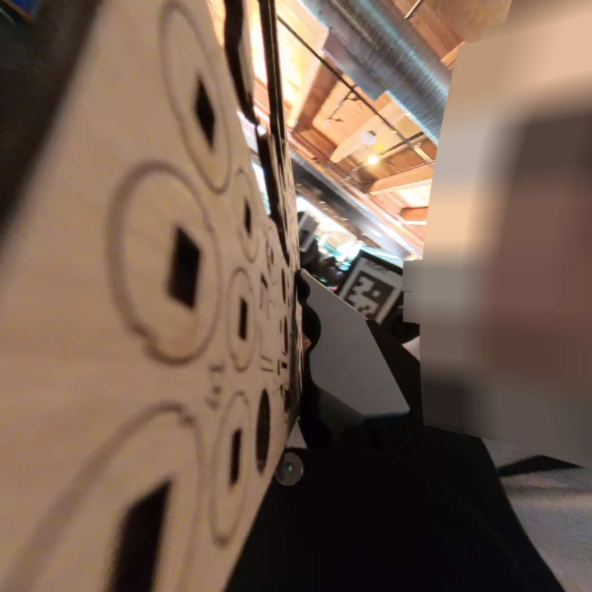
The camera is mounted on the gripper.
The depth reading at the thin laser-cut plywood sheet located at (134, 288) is 1.9 cm.
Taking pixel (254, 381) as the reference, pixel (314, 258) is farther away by 277.5 cm.
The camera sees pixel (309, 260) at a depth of 284.6 cm.
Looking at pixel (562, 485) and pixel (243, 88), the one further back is pixel (562, 485).
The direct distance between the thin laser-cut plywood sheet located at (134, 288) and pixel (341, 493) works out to 5.1 cm.
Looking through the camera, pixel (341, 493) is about 4.7 cm away.
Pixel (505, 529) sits 4.5 cm from the camera.
